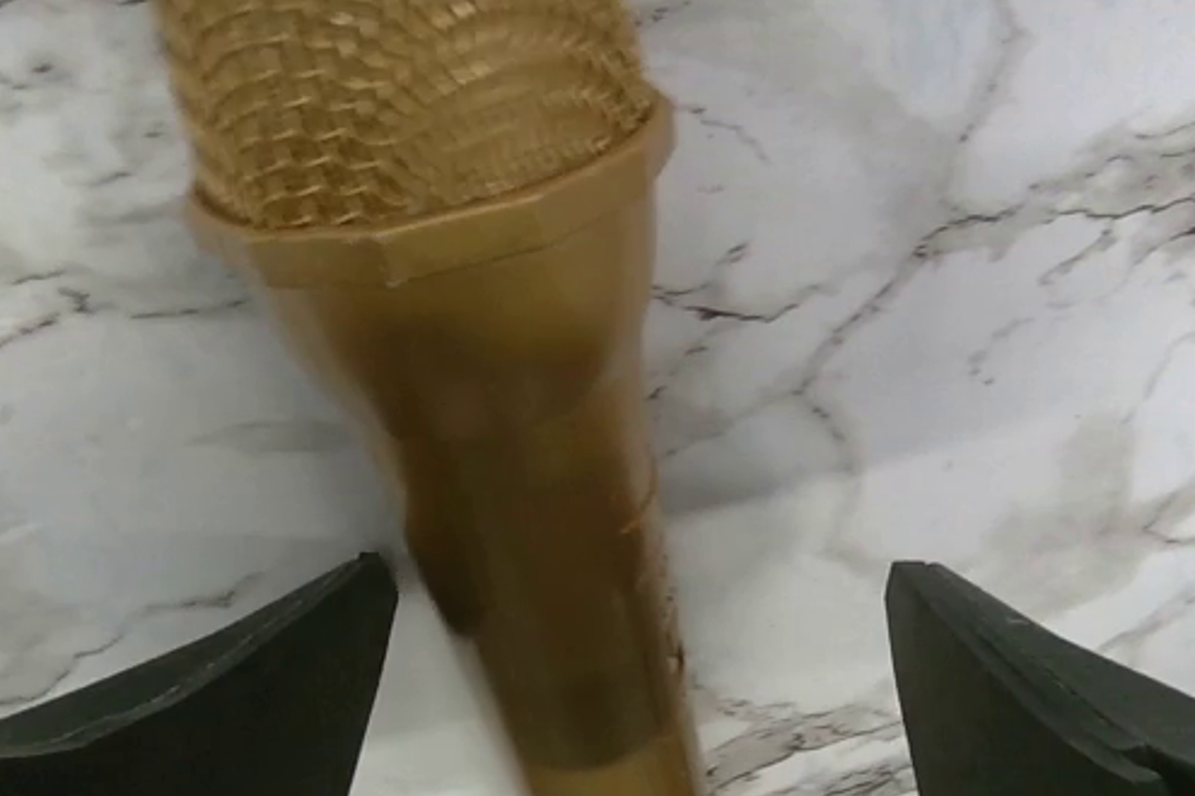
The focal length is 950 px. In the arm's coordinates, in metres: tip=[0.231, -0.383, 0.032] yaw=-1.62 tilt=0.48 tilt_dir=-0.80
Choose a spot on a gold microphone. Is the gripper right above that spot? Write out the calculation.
Gold microphone: at (428, 129)
Going straight down, the gripper lands at: (644, 586)
Gap right in the image ≈ -0.027 m
Gap up in the image ≈ 0.077 m
Image right, in the arm's axes = (cos(yaw), sin(yaw)) = (cos(-1.62), sin(-1.62)) = (-0.049, -0.999)
Image up, in the arm's axes = (-sin(yaw), cos(yaw)) = (0.999, -0.049)
Move = gap right × image right + gap up × image up = -0.027 × (-0.049, -0.999) + 0.077 × (0.999, -0.049) = (0.078, 0.023) m
Goal = tip + move = (0.231, -0.383) + (0.078, 0.023) = (0.309, -0.360) m
Distance to move = √(0.078² + 0.023²) = 0.081 m
Lined up (within 0.02 m)? 0.081 ≥ 0.02, so no
